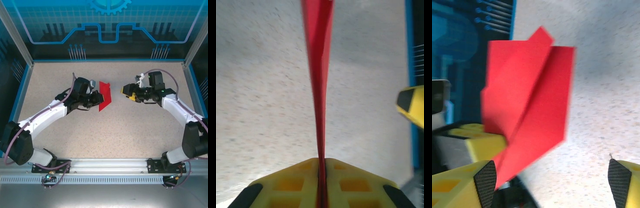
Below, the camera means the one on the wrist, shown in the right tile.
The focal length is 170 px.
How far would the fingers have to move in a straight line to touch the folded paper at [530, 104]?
0.098 meters
